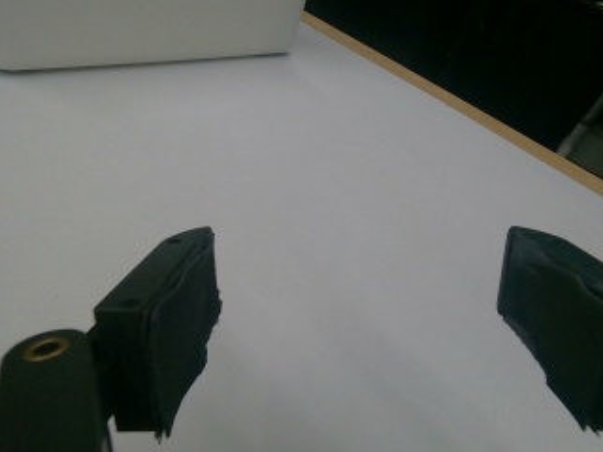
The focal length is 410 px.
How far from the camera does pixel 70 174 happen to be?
22.1 centimetres

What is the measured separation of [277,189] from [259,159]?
32 millimetres

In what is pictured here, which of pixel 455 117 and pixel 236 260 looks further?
pixel 455 117

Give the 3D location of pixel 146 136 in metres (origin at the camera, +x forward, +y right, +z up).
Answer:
(0.261, -0.097, 0.056)

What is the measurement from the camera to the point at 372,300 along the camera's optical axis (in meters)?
0.203

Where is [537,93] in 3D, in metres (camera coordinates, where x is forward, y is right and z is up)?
(1.580, 0.944, 0.530)

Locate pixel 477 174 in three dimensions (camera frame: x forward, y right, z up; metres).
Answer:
(0.329, 0.145, 0.043)

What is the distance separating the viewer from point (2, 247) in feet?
0.587

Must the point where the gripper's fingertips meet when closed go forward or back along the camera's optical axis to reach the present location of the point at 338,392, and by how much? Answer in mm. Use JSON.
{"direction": "forward", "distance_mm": 51}

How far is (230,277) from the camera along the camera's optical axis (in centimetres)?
19.4

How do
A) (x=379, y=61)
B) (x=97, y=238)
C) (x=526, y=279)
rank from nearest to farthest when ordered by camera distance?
(x=526, y=279), (x=97, y=238), (x=379, y=61)

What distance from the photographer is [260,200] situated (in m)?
0.241

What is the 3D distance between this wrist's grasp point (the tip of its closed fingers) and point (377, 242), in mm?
129

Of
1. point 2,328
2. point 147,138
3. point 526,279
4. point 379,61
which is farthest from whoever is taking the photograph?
point 379,61

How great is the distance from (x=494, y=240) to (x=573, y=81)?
1616 millimetres

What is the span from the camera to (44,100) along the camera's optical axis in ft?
0.864

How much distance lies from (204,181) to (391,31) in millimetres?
1512

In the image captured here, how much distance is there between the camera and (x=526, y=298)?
3.44 inches

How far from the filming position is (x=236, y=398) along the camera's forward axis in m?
0.153

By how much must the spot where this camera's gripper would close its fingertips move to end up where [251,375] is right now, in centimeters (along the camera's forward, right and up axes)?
(4.9, -3.4, -5.2)

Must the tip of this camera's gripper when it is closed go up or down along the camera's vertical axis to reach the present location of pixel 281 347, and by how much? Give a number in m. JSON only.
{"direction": "down", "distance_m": 0.045}

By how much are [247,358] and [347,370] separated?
0.138ft

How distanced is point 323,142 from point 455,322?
0.165 m

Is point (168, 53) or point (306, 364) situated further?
point (168, 53)

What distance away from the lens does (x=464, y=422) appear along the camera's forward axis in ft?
0.541

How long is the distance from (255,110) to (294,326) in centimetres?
19.5

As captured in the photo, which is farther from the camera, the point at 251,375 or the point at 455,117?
the point at 455,117
